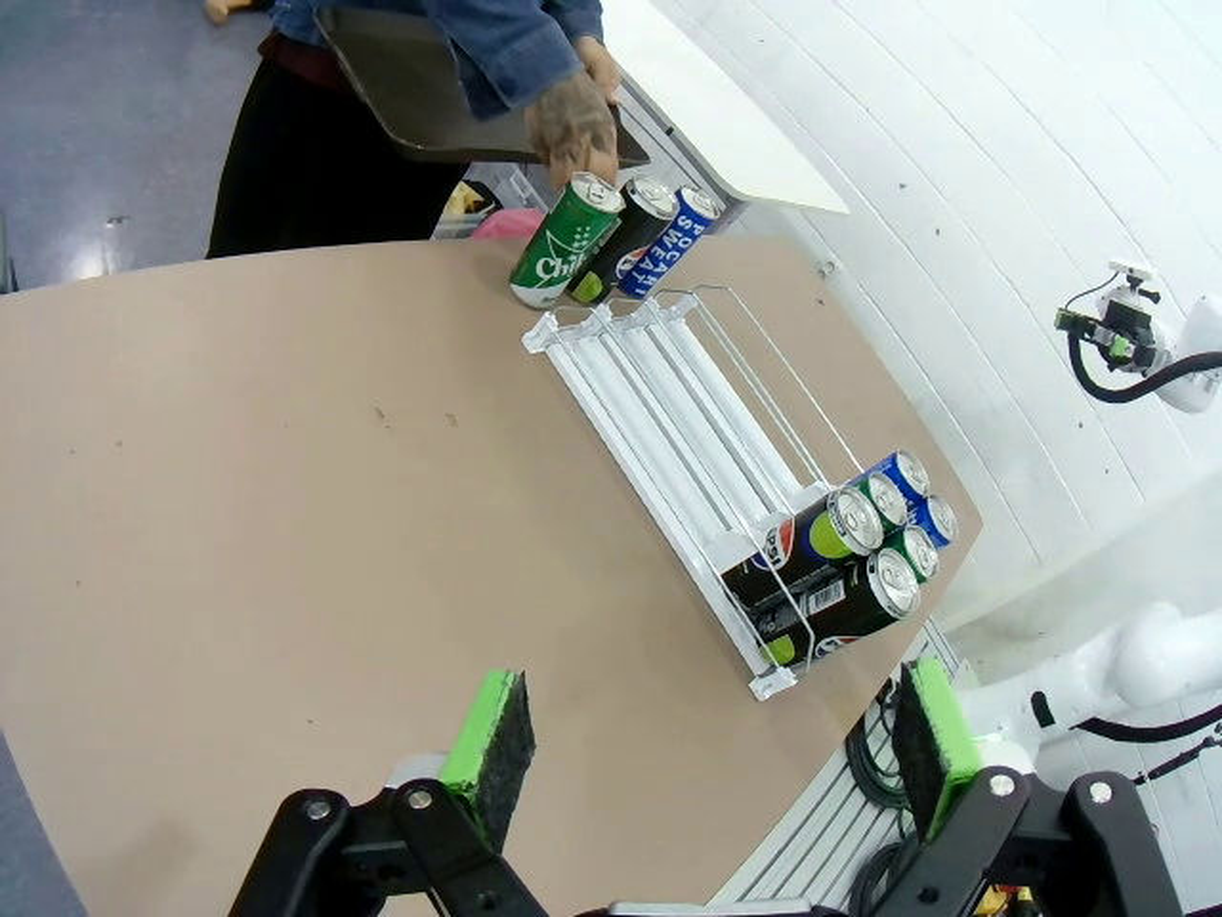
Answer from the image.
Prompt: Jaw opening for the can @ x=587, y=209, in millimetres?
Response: 47 millimetres

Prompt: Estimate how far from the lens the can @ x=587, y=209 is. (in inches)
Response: 21.4 inches

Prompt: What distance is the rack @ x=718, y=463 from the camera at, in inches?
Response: 26.1 inches

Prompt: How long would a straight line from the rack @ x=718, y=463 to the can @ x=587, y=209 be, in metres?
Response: 0.271 metres

